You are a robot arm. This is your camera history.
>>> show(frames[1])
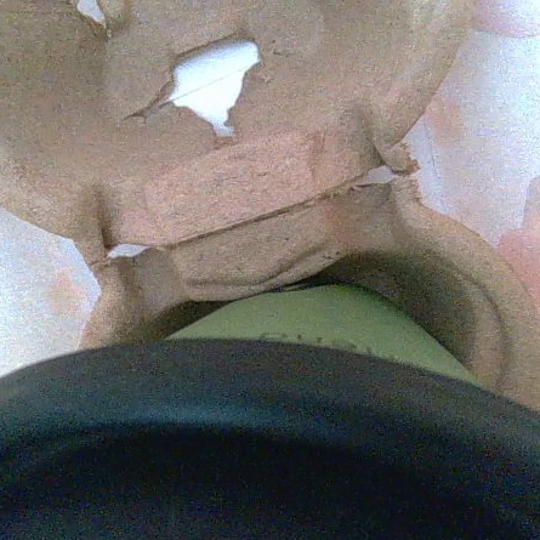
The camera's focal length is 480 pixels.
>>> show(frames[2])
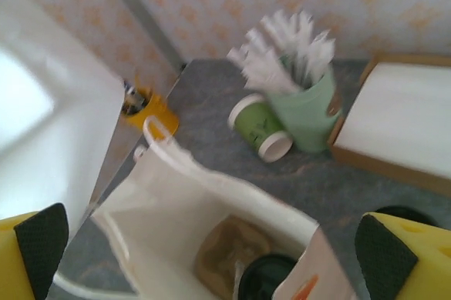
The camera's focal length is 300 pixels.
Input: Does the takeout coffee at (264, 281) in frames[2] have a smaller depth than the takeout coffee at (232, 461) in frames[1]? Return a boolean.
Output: false
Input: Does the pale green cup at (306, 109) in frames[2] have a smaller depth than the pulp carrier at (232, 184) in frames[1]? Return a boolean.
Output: false
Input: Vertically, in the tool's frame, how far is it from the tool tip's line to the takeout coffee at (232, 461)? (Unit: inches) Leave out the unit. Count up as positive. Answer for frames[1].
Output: 1.3
